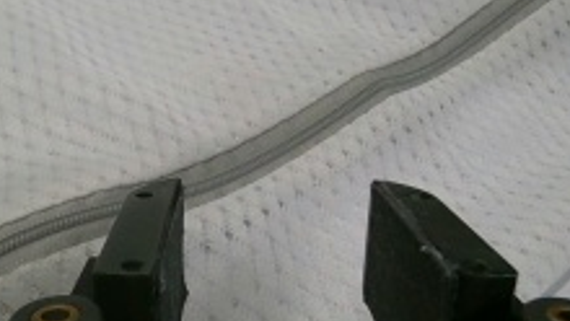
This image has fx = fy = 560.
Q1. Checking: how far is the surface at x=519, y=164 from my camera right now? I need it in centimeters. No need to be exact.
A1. About 18 centimeters.

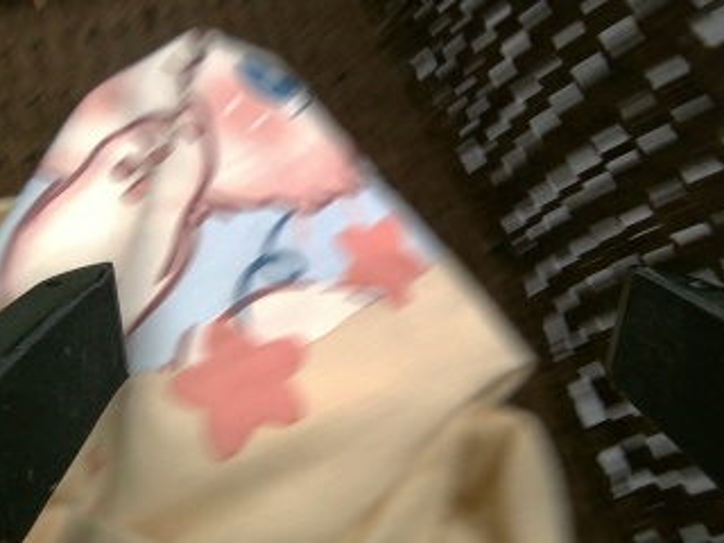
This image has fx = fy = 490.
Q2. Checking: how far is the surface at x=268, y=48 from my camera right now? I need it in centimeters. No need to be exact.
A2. About 23 centimeters.

